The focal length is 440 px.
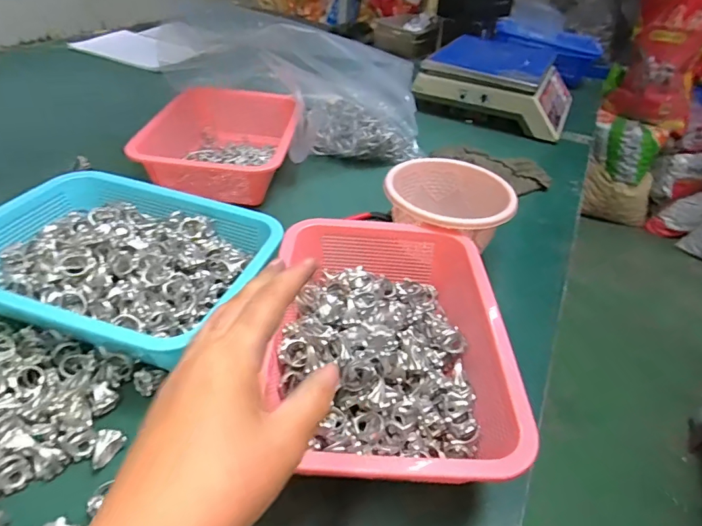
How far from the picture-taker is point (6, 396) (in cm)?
34.6

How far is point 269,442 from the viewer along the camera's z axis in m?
0.156

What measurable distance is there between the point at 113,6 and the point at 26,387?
2451 millimetres

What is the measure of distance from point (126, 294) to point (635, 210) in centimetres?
231.2

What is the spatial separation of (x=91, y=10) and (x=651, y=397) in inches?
109.48

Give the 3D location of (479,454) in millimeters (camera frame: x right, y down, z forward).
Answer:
(97, 143, 331)

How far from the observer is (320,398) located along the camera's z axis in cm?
18.6

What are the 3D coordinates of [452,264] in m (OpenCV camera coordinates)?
(0.104, 0.002, 0.450)

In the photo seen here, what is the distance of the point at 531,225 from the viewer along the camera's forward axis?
0.634 m

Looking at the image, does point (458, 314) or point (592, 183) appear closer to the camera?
point (458, 314)

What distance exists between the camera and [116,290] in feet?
1.287

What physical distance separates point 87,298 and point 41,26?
2255 millimetres

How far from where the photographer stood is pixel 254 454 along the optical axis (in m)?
0.150

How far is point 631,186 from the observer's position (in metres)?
2.025

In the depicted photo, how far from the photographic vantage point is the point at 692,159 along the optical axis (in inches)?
77.40

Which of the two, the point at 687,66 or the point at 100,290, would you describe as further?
the point at 687,66

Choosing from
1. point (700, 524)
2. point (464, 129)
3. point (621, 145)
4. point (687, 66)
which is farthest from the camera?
point (621, 145)

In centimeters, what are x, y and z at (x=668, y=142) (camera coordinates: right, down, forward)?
(131.5, -50.0, 182.3)

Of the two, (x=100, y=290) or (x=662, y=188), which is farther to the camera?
(x=662, y=188)

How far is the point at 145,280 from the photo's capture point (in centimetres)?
39.7

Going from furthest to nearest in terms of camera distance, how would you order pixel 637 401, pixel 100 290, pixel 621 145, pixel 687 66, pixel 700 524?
1. pixel 621 145
2. pixel 687 66
3. pixel 637 401
4. pixel 700 524
5. pixel 100 290

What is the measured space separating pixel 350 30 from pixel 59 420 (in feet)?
4.435

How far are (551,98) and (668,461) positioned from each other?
3.542 ft
